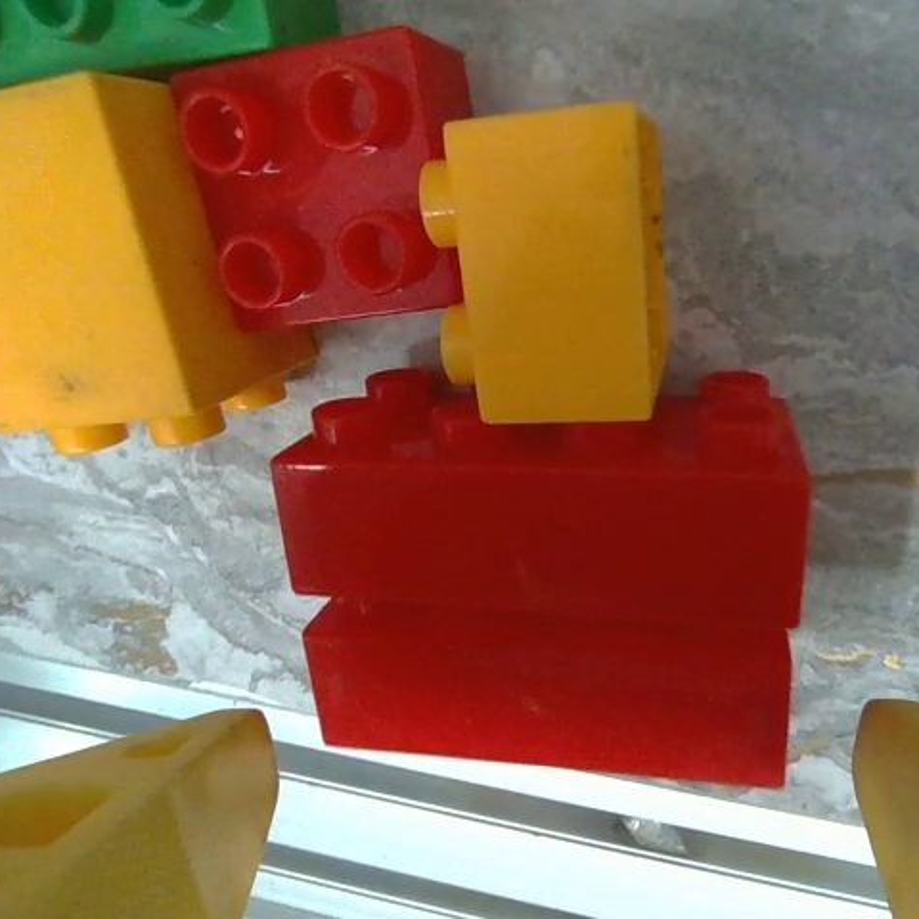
**From the camera's perspective, is 'to the left of the red lego seen at (311, 138)' a wrong description of where the green brick seen at (0, 43) is?**
no

**If a waterline drawn on the image rose steadily from its bottom edge, which of the yellow brick seen at (544, 200) or the green brick seen at (0, 43) would it reach first?**
the yellow brick

**With the photo rotated by two full turns, is the yellow brick seen at (544, 200) to the right or left of the green brick seen at (0, 43)?**
right

**If this photo were flipped horizontally, which side of the yellow brick seen at (544, 200) would the red lego seen at (311, 138) appear on, right or left?**
right

**If objects in the photo were listed from top to bottom, which of the yellow brick seen at (544, 200) or the green brick seen at (0, 43) would come later?**
the yellow brick

